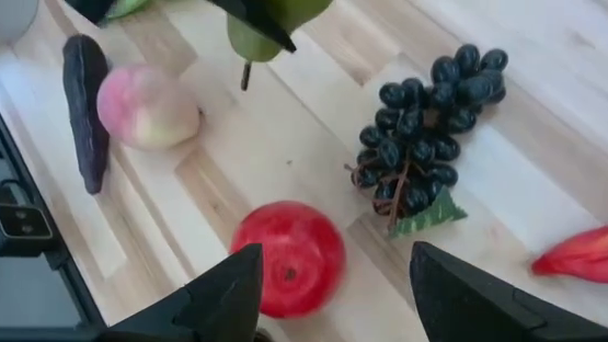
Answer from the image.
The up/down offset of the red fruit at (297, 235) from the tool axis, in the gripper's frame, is 4.7 centimeters down.
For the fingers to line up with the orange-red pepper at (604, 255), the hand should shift 16.3 centimeters right.
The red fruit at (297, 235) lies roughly 11.9 centimeters from the fingertips.
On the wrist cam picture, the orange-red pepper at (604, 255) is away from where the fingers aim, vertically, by 5.0 centimeters down.
